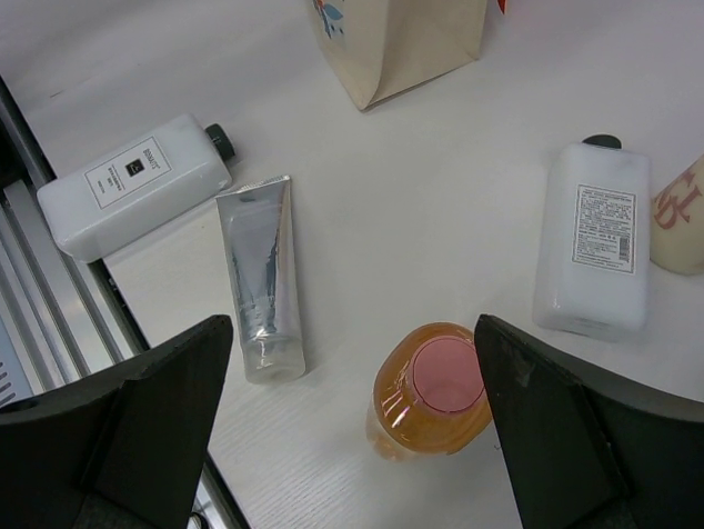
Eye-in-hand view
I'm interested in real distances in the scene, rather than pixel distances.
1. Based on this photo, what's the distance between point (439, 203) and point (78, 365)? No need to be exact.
36 cm
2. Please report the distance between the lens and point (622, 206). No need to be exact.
35 cm
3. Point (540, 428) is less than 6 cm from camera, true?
no
